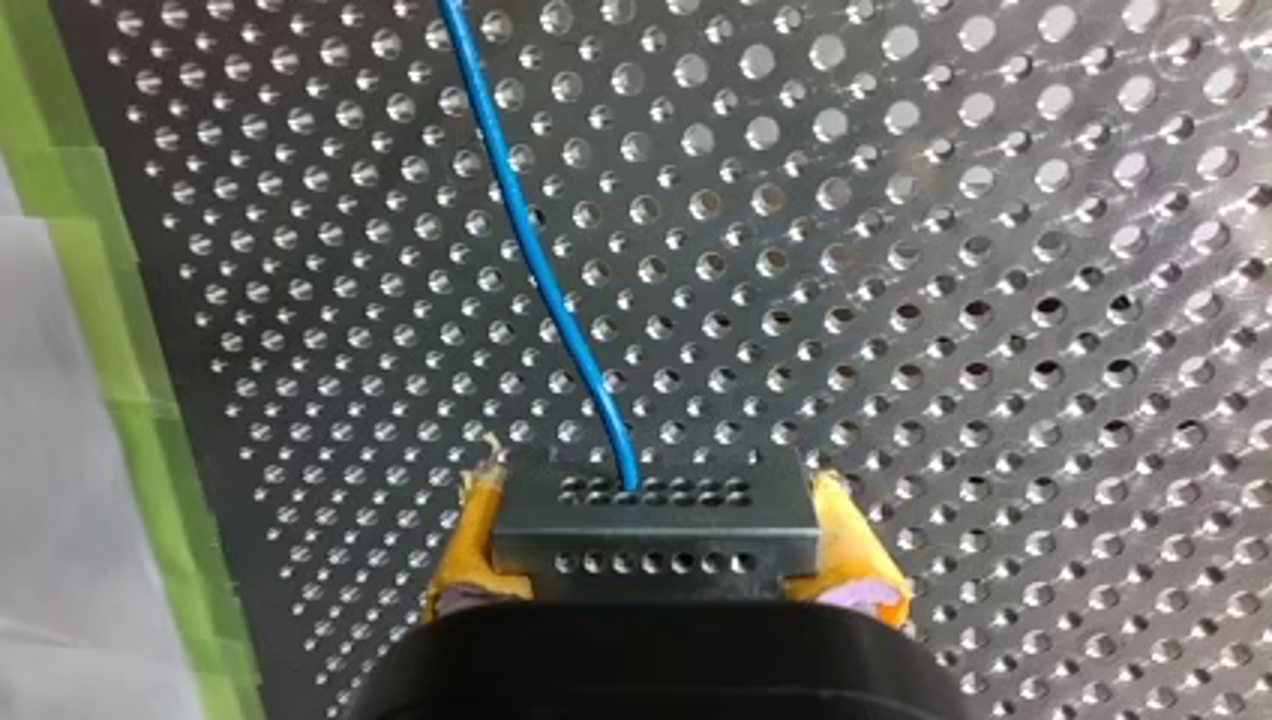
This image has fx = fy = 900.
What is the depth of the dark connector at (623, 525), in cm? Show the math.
Actual size ≈ 4.0 cm
Endpoints: (493, 524), (817, 528)
Size in the image = √((817 − 493)² + (528 − 524)²) = 324 px
Distance from the camera = focal length × actual size ÷ size in the image = 900 × 4.0 ÷ 324 = 11.1 cm
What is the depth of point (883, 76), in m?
0.256
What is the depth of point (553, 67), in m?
0.282
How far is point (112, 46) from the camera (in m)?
0.325
